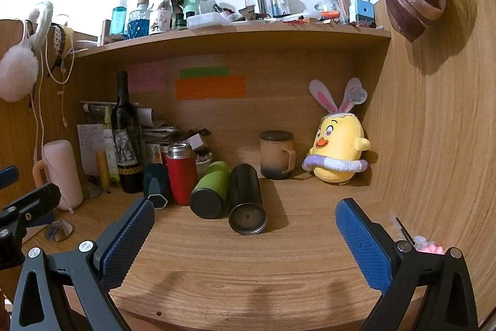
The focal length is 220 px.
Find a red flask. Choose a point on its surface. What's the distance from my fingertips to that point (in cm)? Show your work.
Where the fingertips would meet: at (245, 199), depth ≈ 12.9 cm
Red flask: at (182, 173), depth ≈ 41.7 cm
Ahead = object depth - fingertip depth = 41.7 - 12.9 = 28.8 cm
Right of the fingertips ≈ -12.5 cm
Down from the fingertips ≈ 3.2 cm
Distance = √(ahead² + right² + down²) = √(28.8² + (-12.5)² + 3.2²) = 31.6 cm
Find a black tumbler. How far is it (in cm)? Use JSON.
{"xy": [246, 198], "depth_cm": 34.9}
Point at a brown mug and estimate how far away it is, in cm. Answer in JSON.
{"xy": [277, 154], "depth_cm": 53.6}
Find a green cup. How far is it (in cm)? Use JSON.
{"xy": [210, 189], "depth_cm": 37.6}
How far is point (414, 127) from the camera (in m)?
0.298
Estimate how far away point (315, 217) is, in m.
0.376
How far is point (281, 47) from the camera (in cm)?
51.3
